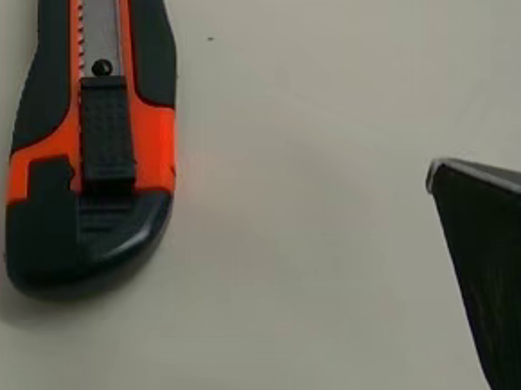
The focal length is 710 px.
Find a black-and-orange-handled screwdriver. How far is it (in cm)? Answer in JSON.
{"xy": [94, 135], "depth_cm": 16.5}
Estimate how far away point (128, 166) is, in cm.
15.9
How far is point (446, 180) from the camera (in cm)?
9.6
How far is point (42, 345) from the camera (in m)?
0.150
